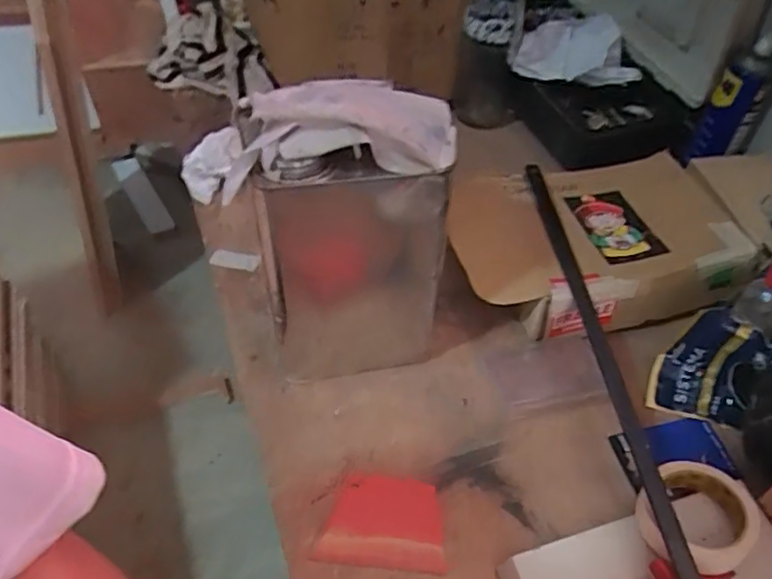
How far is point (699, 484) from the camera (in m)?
0.545
